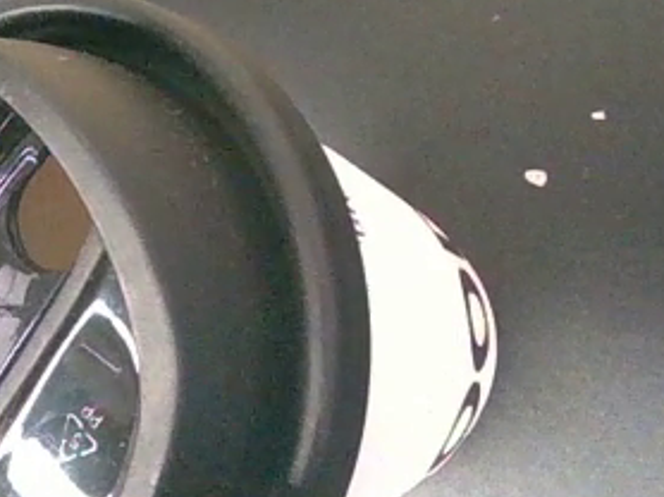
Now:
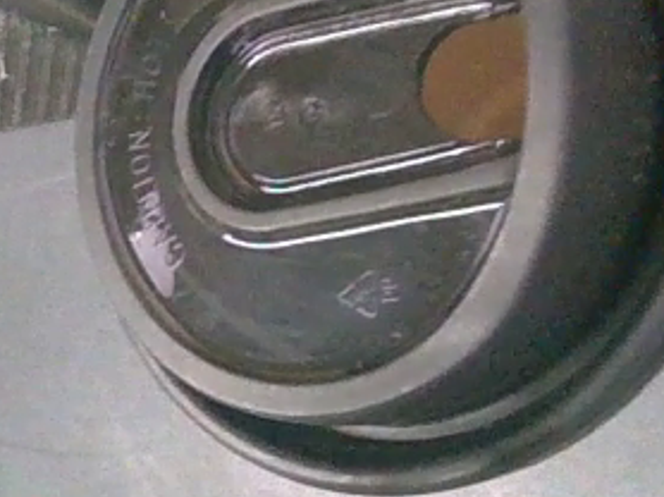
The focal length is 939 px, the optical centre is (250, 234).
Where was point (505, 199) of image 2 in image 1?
moved
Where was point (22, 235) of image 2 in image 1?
out of view
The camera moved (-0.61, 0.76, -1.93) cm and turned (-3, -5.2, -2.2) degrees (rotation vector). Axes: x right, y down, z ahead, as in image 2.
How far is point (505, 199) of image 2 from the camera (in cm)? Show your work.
In image 1: it moved, so can't triangulate
Depth by eye: about 8.9 cm
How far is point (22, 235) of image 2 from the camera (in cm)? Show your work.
In image 1: out of view, so can't triangulate
Depth by eye: about 31.3 cm
